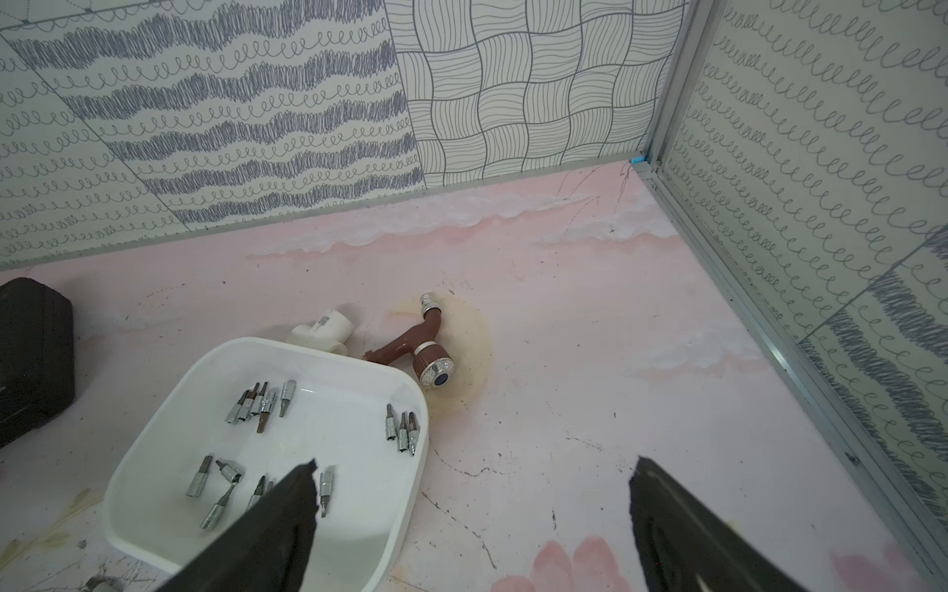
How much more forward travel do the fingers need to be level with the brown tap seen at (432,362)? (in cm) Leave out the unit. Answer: 19.9
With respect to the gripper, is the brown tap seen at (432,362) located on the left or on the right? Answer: left
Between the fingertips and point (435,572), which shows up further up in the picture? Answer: the fingertips
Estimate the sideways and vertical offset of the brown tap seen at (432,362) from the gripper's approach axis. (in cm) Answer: left by 3.9, down by 11.9
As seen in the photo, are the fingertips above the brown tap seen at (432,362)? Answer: no
